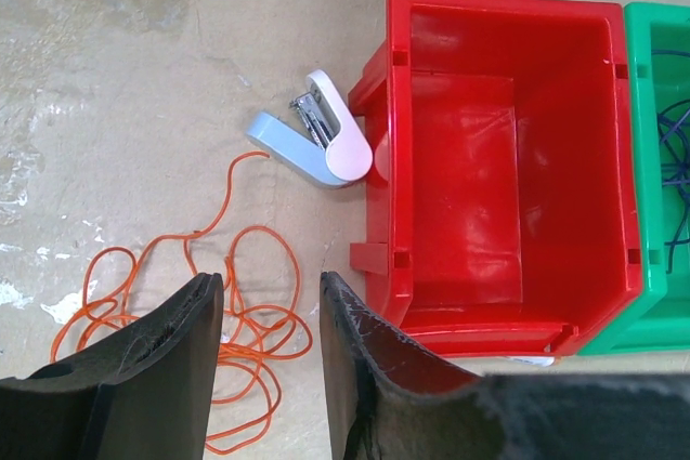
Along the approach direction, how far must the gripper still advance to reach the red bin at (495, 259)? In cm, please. 8.7 centimeters
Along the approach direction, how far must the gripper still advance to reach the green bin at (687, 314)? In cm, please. 4.7 centimeters
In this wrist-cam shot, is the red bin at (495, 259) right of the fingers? yes
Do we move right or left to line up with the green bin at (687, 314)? right
